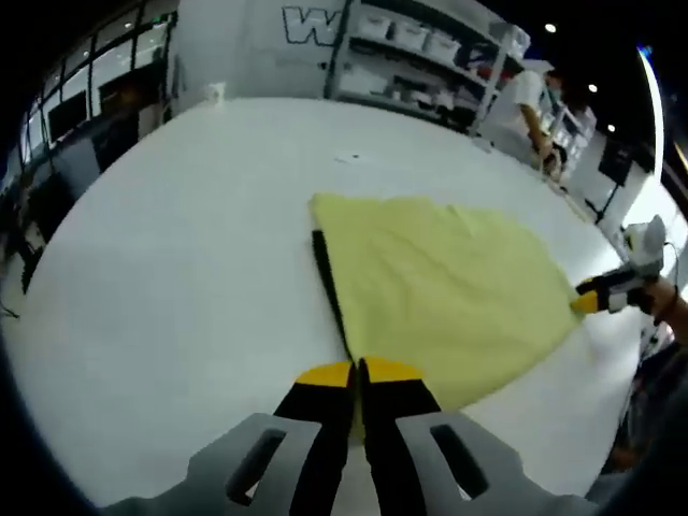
Of point column 378, row 92 and point column 415, row 276, which has the smaller depth? Answer in a sentence.
=> The closer one is point column 415, row 276.
What's the as-the-crow-flies distance from point column 278, row 338 to point column 182, row 204? Tell me briefly.
=> Straight line: 186 millimeters.
Give me the direct distance from point column 490, row 327 to point column 295, row 231. Answer in a sentence.
=> The distance is about 186 millimeters.
